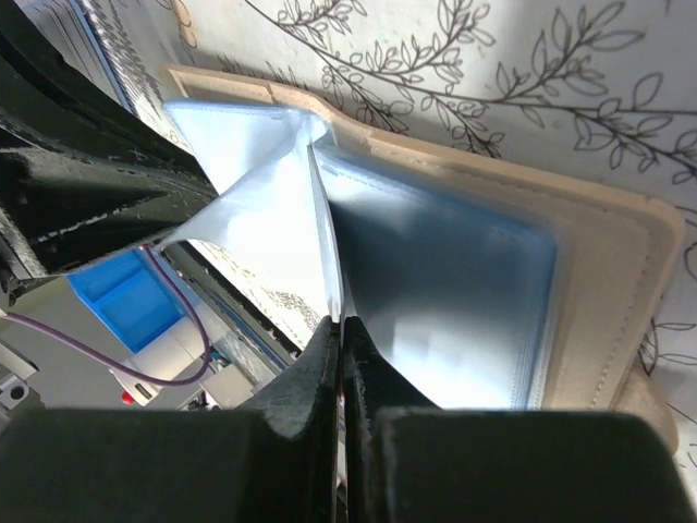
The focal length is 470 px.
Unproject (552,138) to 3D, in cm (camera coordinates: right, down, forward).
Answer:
(3.3, -2.0, 7.7)

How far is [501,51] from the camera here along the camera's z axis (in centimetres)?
7.4

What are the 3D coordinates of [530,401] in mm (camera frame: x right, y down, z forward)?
(47, 37, 122)

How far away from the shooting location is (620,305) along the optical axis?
8.5cm

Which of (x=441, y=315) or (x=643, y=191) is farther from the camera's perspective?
(x=441, y=315)

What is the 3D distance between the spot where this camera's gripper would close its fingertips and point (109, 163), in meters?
0.091

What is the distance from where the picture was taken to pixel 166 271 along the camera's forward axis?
0.596m

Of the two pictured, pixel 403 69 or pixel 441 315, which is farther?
pixel 441 315

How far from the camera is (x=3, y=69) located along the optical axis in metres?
0.125

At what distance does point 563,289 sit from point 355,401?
0.151 ft

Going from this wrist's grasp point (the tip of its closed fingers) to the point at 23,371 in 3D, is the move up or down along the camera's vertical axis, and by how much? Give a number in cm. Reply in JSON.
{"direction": "down", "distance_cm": 19.5}

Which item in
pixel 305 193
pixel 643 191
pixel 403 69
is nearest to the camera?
pixel 643 191

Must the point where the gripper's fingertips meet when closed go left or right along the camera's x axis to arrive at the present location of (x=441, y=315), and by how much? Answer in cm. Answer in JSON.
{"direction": "right", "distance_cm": 2.7}

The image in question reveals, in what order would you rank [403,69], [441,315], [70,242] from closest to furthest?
[403,69] → [441,315] → [70,242]

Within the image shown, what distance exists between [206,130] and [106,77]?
4.50 inches

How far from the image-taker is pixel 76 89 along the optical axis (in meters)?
0.153

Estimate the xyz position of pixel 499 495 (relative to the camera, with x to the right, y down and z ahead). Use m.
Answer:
(0.010, 0.015, 0.030)

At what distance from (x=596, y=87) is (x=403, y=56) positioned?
0.036 meters

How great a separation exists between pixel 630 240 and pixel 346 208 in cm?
7.2

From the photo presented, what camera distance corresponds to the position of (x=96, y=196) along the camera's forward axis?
170 millimetres

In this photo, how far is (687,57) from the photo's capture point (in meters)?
0.056

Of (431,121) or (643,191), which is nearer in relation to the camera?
(643,191)

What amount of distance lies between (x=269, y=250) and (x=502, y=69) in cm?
13.6

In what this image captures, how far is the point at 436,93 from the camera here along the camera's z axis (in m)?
0.089

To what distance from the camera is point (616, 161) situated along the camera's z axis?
0.071m

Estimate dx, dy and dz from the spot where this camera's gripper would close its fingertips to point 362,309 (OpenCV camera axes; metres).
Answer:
(0.006, -0.004, 0.012)

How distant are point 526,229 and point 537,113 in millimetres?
22
